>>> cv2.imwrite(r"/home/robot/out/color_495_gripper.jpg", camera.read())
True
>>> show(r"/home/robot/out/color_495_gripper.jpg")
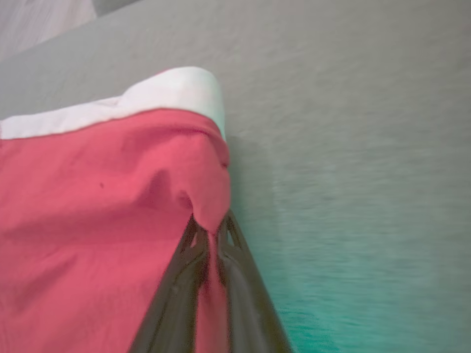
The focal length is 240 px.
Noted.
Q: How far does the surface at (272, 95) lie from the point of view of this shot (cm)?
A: 15.1
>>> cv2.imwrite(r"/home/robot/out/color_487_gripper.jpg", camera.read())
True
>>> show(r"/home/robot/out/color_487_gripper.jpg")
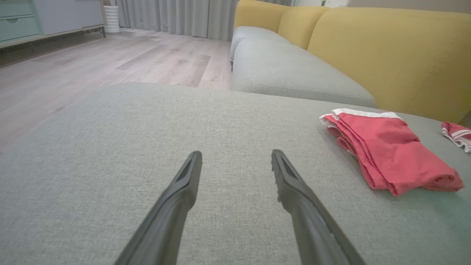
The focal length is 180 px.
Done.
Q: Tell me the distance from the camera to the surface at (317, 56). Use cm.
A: 134.0
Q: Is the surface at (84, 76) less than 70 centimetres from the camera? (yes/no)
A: no
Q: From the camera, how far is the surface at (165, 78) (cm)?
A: 148.9
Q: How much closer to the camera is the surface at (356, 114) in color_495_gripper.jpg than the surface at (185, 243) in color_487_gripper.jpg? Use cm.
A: 2.9
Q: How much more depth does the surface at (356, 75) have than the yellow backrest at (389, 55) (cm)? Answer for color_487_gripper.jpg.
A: 18.0
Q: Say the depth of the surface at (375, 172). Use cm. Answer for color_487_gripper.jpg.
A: 22.9
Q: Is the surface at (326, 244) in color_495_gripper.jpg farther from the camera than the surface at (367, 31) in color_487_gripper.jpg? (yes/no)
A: no
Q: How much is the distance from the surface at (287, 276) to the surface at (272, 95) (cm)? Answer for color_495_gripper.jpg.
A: 10.2
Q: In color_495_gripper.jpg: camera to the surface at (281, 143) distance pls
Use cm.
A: 13.7
